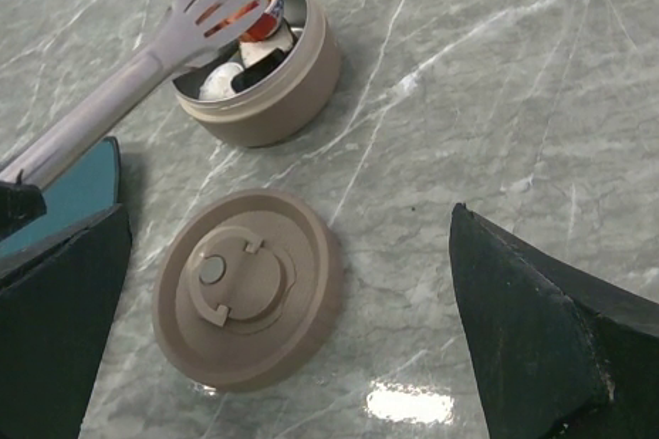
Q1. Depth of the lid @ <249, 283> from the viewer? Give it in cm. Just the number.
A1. 31.3

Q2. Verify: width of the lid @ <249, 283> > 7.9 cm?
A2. Yes.

